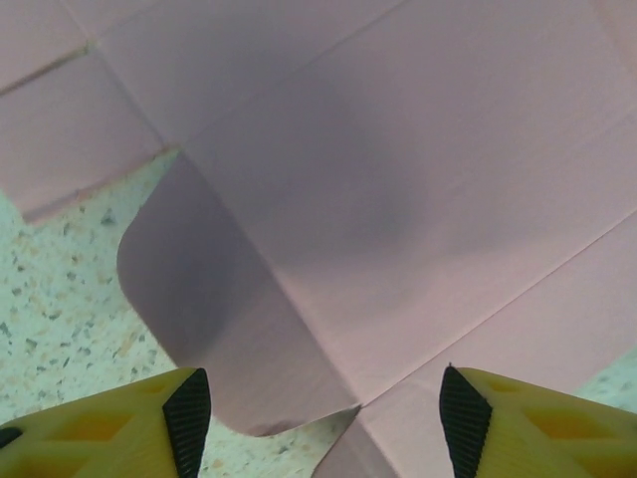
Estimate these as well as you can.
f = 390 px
Q1. Looking at this photo, what's the depth of pixel (424, 294)?
[A] 70mm
[B] 129mm
[C] 436mm
[D] 237mm
A1. [B] 129mm

Q2. What's the camera's distance to pixel (116, 301)?
[A] 186mm
[B] 121mm
A2. [B] 121mm

Q3. Depth reading at pixel (54, 342)?
[A] 119mm
[B] 238mm
[C] 168mm
[D] 335mm
A3. [A] 119mm

Q4. Can you tell how far the pink paper box at (398, 199) is from the camera?
[A] 196mm
[B] 82mm
[C] 127mm
[D] 302mm
A4. [C] 127mm

Q5. How far is pixel (313, 75) from where the picture was taken?
[A] 86mm
[B] 122mm
[C] 61mm
[D] 173mm
A5. [B] 122mm

Q6. Taking 90mm as the threshold, is pixel (194, 154) beyond it from the camera?
[A] Yes
[B] No
A6. [A] Yes

Q7. Depth of pixel (6, 328) from the viewer?
[A] 233mm
[B] 461mm
[C] 118mm
[D] 911mm
A7. [C] 118mm

Q8. How far is pixel (313, 75) to the pink paper box at (398, 199)?
[A] 28mm
[B] 83mm
[C] 48mm
A8. [C] 48mm

